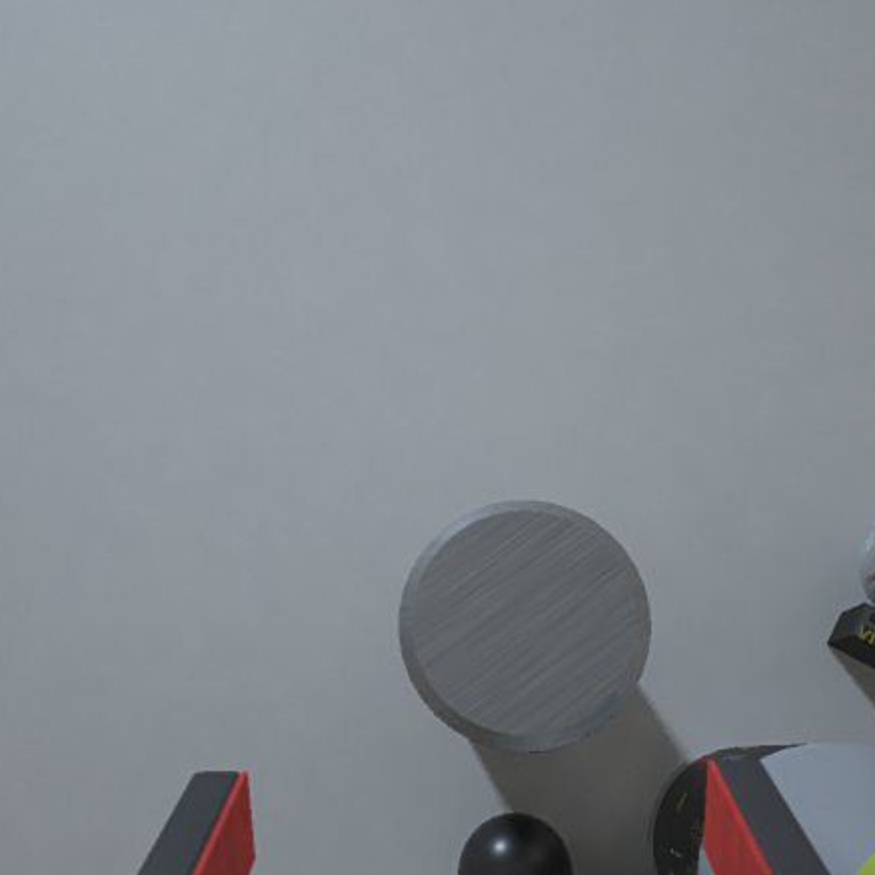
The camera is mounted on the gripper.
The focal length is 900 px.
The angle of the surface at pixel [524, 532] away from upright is 90°.
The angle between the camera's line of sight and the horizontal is 69°.
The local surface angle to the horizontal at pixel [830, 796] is 58°.
